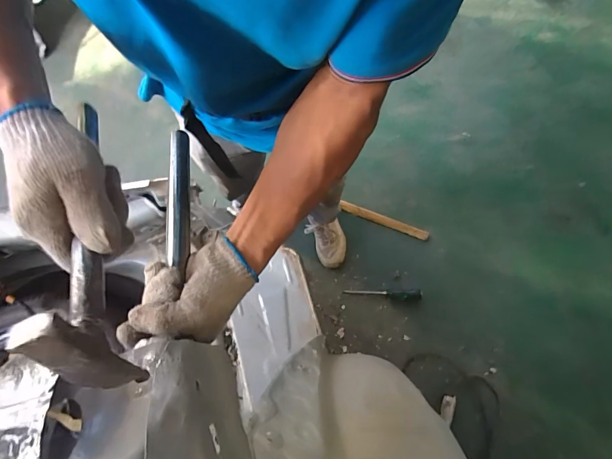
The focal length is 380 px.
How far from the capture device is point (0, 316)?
35.62 inches

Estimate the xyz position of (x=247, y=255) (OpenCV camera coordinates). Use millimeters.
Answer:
(-61, 27, 395)

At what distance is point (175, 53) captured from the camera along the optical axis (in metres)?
0.331

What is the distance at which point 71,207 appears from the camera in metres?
0.273

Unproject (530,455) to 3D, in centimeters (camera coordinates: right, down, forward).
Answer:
(69.5, 69.7, 116.3)

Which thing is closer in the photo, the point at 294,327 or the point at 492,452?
the point at 294,327

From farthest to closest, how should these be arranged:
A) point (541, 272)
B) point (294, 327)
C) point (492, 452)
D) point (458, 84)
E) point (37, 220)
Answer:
1. point (458, 84)
2. point (541, 272)
3. point (492, 452)
4. point (294, 327)
5. point (37, 220)

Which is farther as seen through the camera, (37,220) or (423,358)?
(423,358)

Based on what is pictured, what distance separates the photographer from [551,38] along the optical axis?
158.6 cm

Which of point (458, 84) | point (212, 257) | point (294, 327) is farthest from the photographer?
point (458, 84)

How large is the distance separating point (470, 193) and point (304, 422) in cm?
117.0

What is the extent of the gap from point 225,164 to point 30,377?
464 mm

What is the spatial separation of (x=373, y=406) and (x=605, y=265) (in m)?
1.177

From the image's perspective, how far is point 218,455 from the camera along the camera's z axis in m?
0.299

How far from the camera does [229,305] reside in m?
0.382

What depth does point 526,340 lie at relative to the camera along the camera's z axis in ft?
4.102

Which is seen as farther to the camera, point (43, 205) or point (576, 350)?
point (576, 350)

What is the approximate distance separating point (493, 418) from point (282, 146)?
47.23 inches

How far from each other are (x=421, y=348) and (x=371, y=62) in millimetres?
1113

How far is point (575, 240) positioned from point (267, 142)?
1290mm

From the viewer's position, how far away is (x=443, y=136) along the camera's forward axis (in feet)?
4.836

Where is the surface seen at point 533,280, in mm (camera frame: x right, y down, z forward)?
(791, 178, 1309)

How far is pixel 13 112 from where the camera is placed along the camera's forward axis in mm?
288
